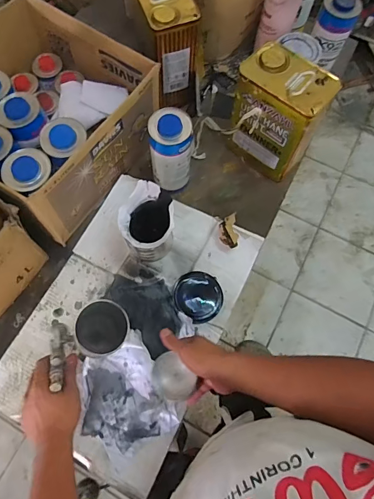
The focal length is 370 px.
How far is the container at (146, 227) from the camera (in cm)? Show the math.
Edge pixels: (146, 180), (146, 263)
Physical size ≈ 16.7 cm
Size in pixels = 263 − 180 = 83 px
Depth = focal length × physical size ÷ size in pixels = 370 × 16.7 ÷ 83 = 74.4 cm
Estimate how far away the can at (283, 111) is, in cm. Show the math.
Edge pixels: (312, 63), (253, 166)
Physical size ≈ 24.7 cm
Size in pixels = √((312 − 253)² + (166 − 63)²) = 119 px
Depth = focal length × physical size ÷ size in pixels = 370 × 24.7 ÷ 119 = 76.8 cm
